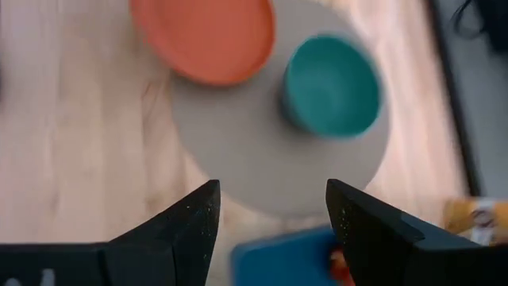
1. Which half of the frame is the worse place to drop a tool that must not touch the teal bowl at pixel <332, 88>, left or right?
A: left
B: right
B: right
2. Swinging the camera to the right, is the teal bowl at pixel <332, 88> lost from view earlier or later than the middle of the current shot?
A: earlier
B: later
B: later
